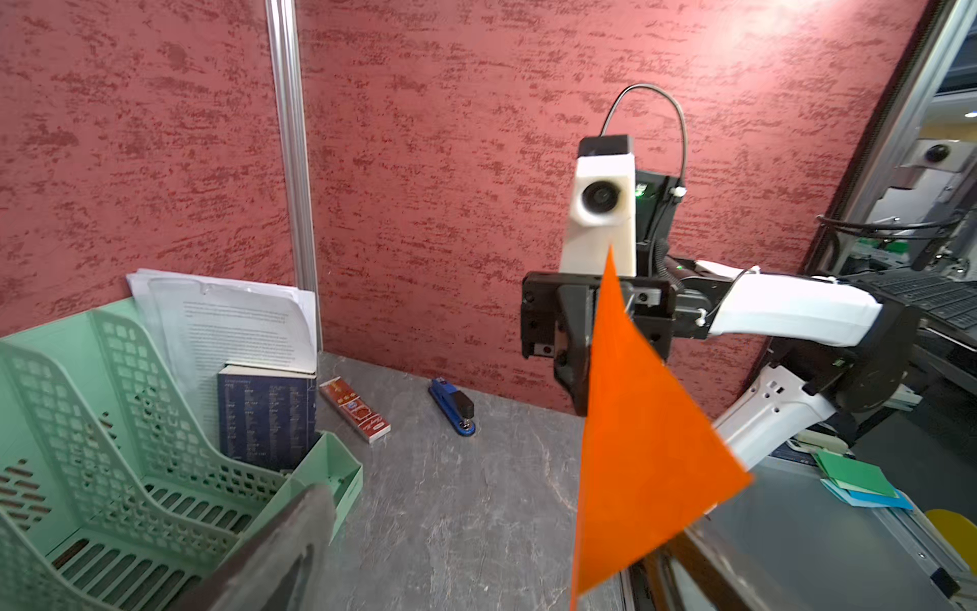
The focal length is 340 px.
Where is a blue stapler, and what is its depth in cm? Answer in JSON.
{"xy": [456, 404], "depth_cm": 70.7}
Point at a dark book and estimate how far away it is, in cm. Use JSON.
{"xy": [266, 399], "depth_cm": 50.4}
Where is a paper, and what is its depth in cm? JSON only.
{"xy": [659, 469], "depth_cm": 7.1}
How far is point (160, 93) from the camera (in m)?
0.468
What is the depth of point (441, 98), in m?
0.642
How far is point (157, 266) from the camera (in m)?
0.507
